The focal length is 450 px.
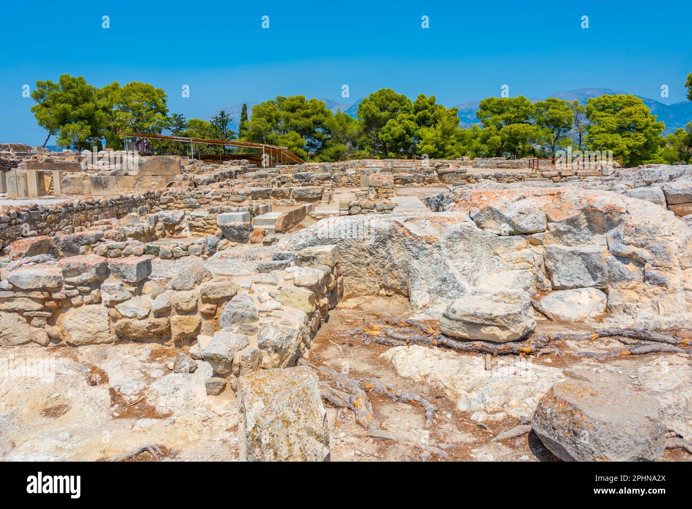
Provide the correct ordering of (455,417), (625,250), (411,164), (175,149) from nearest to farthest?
1. (455,417)
2. (625,250)
3. (411,164)
4. (175,149)

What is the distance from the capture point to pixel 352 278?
6.08 meters

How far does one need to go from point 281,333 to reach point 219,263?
2.85 meters

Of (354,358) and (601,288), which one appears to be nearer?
(354,358)

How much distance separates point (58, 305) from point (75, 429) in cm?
151

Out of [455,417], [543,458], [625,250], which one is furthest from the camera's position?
[625,250]

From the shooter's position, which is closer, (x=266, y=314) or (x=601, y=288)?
(x=266, y=314)

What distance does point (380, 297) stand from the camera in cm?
593

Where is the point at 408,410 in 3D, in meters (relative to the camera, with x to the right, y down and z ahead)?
(0.45, 1.13, 3.21)

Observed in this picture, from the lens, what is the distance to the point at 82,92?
35500 millimetres

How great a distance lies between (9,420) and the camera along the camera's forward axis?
3.22m

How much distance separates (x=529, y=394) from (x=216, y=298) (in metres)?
2.84

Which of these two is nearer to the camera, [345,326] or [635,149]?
[345,326]

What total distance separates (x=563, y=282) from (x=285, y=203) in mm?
7780

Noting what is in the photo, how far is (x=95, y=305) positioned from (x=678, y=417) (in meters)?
4.69

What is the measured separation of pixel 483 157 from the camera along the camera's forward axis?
35531 millimetres

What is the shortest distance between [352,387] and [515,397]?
1195mm

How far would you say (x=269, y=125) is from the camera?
116 feet

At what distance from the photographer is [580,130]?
1457 inches

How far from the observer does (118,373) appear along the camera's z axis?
3803 millimetres

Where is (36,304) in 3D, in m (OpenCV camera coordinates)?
(-2.83, 0.46, 4.08)

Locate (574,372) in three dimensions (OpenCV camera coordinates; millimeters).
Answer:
(1795, 928, 3498)

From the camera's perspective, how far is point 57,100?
35.0 m
